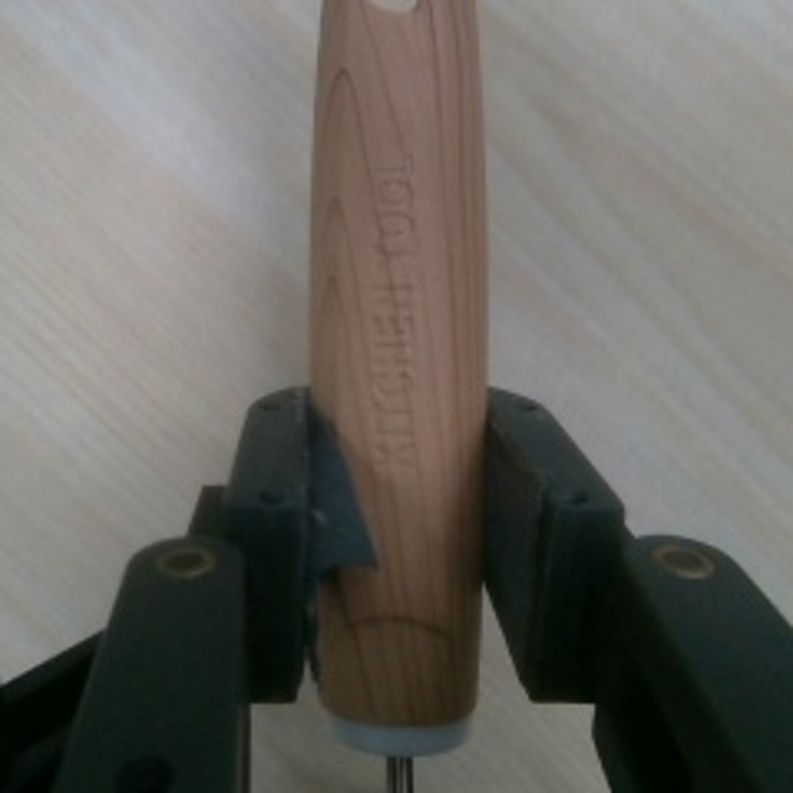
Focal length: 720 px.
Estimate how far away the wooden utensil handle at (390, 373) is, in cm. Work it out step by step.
True size ≈ 2.2 cm
Opposite edges: (312, 373), (487, 373)
Size in pixels = 487 − 312 = 175 px
Depth = focal length × true size / size in pixels = 720 × 2.2 / 175 = 9.1 cm
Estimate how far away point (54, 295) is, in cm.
13.9
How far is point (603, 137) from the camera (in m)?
0.148
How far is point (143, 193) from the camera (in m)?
0.142
